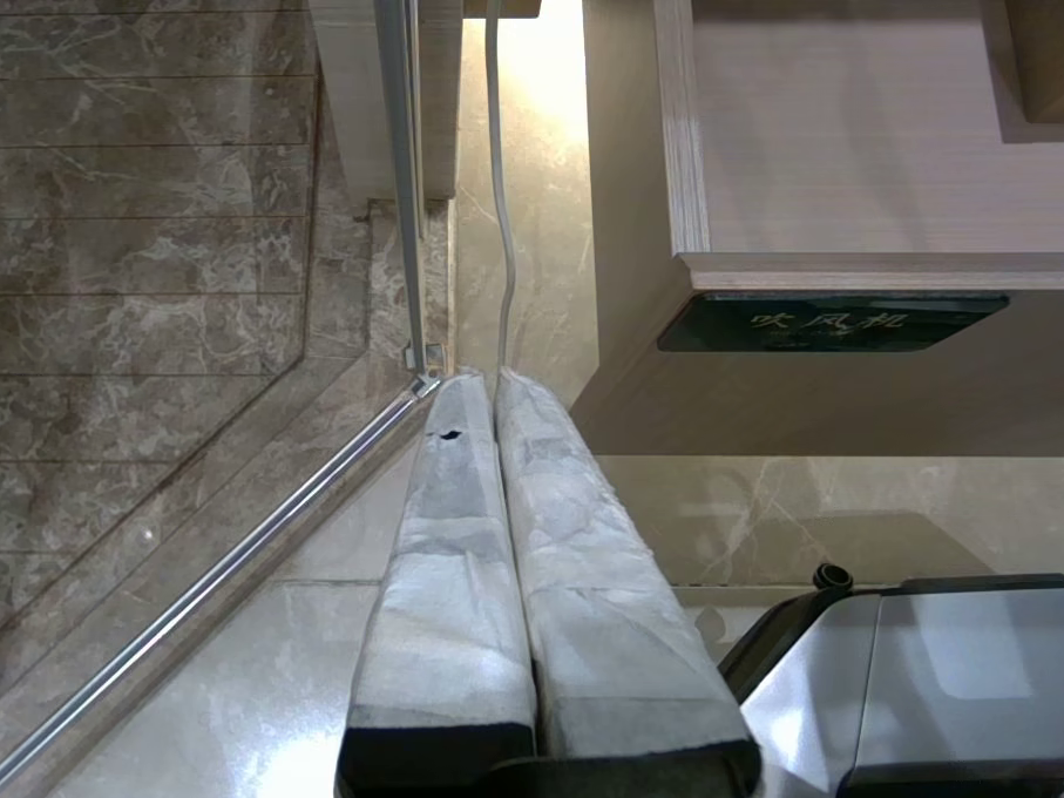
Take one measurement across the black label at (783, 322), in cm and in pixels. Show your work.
True size ≈ 10.3 cm
Opposite edges: (669, 322), (977, 322)
Size in pixels = 977 − 669 = 308 px
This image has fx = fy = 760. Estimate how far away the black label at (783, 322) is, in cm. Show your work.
Depth = focal length × true size / size in pixels = 760 × 10.3 / 308 = 25.4 cm
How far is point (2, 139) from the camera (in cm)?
71.9
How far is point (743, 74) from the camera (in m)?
0.466
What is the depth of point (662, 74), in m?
0.332
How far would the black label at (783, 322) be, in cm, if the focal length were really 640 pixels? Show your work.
Depth = focal length × true size / size in pixels = 640 × 10.3 / 308 = 21.4 cm
